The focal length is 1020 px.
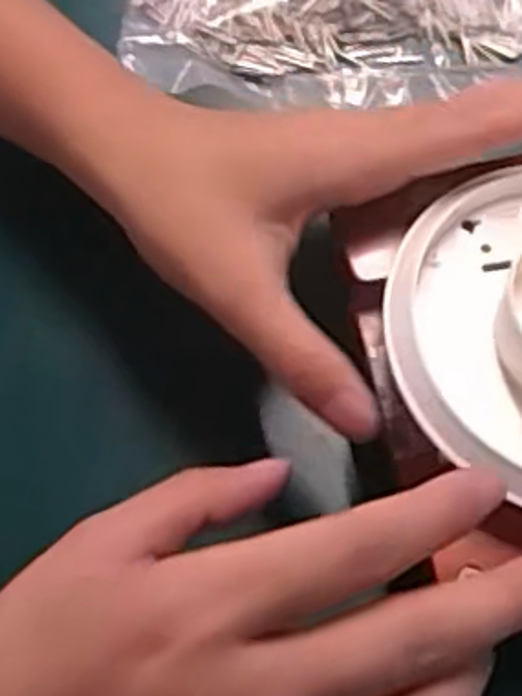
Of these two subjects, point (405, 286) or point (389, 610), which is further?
point (405, 286)

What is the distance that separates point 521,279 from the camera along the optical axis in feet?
1.048

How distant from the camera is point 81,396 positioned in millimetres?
395

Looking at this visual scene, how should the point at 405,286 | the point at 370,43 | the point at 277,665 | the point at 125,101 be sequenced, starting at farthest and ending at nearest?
the point at 370,43, the point at 125,101, the point at 405,286, the point at 277,665

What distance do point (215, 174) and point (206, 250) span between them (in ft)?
0.086

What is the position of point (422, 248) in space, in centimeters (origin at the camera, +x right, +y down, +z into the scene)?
(5.3, -3.3, 33.3)

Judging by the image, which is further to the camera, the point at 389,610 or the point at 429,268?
the point at 429,268

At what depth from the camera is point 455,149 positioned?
1.081 ft

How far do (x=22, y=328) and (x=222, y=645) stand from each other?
0.203m

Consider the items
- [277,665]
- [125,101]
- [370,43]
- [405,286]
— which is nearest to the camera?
[277,665]

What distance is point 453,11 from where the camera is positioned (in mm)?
454

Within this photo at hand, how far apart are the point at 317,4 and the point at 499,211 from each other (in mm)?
161

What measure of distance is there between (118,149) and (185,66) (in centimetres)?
10.9

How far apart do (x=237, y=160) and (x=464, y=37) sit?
17.1 cm

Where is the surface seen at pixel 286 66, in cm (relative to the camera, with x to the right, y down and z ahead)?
(1.1, -12.5, 44.9)

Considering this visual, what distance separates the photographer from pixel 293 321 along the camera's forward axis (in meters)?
0.323

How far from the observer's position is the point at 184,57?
17.53 inches

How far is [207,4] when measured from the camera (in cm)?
45.5

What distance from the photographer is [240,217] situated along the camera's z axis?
333mm

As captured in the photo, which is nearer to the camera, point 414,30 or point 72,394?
point 72,394

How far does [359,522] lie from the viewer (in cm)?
25.2

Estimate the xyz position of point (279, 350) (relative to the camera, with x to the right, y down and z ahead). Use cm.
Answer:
(0.6, 0.1, 32.1)

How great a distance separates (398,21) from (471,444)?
0.773 feet
